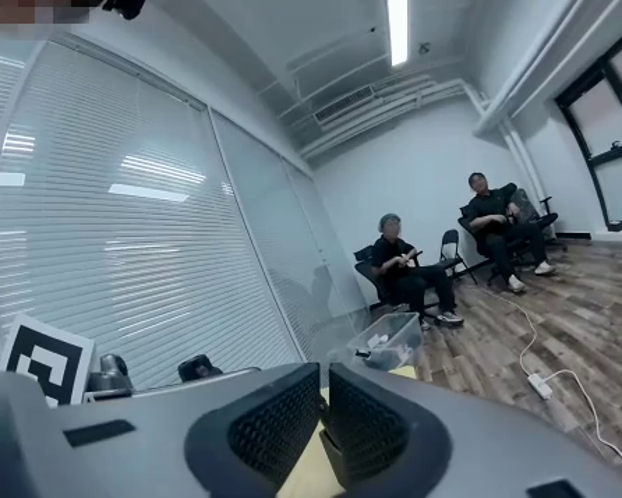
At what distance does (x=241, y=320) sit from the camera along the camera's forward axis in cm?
91.0

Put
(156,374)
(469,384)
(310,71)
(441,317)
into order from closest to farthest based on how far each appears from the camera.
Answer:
(156,374) < (469,384) < (441,317) < (310,71)

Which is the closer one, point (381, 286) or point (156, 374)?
point (156, 374)

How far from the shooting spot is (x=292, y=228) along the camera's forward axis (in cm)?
187.1

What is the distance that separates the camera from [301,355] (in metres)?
1.153

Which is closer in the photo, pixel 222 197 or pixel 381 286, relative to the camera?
pixel 222 197

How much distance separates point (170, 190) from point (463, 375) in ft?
6.444

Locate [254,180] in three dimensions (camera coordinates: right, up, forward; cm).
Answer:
(-43.9, 53.0, 158.7)

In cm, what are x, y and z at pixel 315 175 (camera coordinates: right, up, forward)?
(7.9, 133.5, 371.1)

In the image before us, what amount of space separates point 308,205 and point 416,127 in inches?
92.49

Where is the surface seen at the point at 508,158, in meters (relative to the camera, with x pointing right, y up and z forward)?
(3.138, 1.523, 2.467)

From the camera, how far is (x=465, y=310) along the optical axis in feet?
5.949

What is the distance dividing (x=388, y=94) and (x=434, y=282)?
2861 mm

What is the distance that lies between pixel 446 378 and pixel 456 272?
6.954ft

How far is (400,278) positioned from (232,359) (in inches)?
70.94

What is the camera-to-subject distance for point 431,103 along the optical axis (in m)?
2.921

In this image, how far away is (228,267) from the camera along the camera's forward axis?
3.220ft

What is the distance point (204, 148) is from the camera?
3.855 ft

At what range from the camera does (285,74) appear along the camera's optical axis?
93.27 inches

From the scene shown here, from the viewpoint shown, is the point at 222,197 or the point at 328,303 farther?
the point at 328,303

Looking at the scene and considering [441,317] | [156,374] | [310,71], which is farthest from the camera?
[310,71]

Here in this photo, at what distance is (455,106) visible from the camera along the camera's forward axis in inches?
109.04

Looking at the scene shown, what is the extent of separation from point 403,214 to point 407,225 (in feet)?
0.624
